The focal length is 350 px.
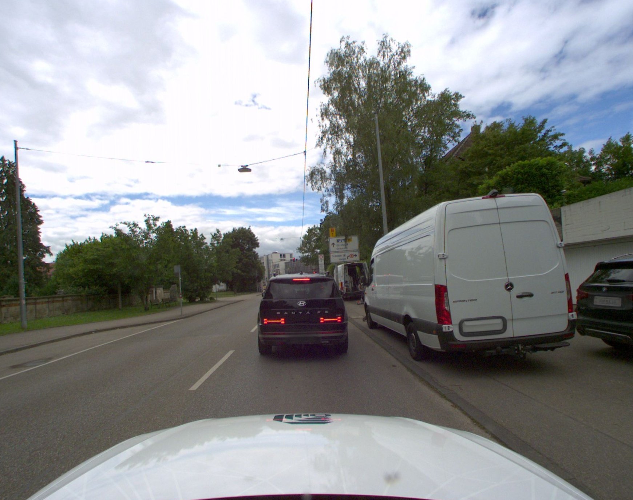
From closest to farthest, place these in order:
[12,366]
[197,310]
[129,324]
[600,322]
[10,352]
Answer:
1. [600,322]
2. [12,366]
3. [10,352]
4. [129,324]
5. [197,310]

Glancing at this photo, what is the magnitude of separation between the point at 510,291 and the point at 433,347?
1.44 meters

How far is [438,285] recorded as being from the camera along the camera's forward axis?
5242mm

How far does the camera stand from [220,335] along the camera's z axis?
10135 millimetres

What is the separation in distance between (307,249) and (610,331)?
197 feet

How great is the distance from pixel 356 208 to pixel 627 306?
17.4 m

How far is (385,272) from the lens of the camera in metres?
8.15

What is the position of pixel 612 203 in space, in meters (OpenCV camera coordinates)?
(8.63, -1.30, 11.02)

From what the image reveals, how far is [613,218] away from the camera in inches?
432

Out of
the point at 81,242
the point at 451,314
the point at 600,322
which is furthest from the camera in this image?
the point at 81,242

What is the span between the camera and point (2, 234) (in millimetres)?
42440

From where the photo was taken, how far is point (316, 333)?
264 inches

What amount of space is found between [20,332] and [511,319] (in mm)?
17338

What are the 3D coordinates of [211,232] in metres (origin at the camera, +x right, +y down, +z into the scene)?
(-10.99, -1.72, 36.22)

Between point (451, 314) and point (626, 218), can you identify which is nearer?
point (451, 314)

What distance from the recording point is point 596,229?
11587mm

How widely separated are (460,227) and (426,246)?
1.89 feet

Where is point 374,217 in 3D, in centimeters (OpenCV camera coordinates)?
(331, -181, 2106)

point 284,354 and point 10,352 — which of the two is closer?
point 284,354

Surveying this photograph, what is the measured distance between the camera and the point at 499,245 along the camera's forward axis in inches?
208

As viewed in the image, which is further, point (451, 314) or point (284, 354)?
point (284, 354)

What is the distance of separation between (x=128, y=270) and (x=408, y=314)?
21.9 meters

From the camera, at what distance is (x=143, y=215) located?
22556mm
